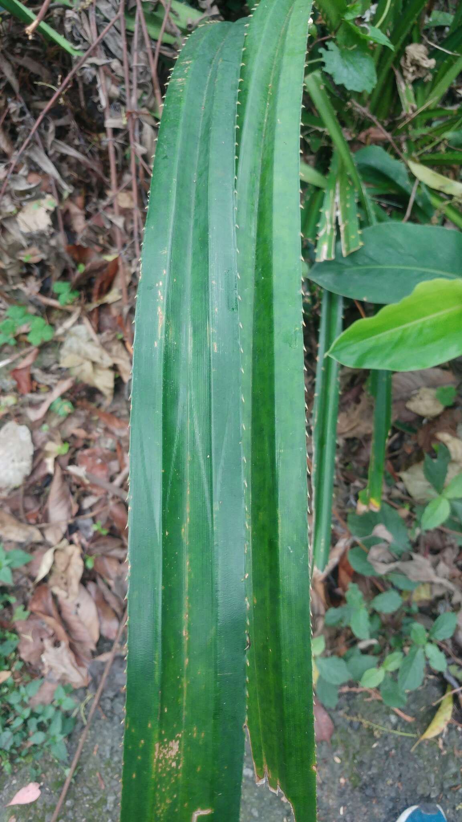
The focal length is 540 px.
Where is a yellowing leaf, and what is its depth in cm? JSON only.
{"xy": [439, 718], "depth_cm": 54.3}
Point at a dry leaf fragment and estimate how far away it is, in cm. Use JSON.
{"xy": [88, 360], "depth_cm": 62.4}
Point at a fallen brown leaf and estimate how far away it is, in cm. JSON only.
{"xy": [80, 620], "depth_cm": 58.4}
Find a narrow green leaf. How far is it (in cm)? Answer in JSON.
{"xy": [324, 429], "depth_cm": 47.5}
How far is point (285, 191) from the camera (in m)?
0.35
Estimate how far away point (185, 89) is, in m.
0.38
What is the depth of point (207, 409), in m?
0.32
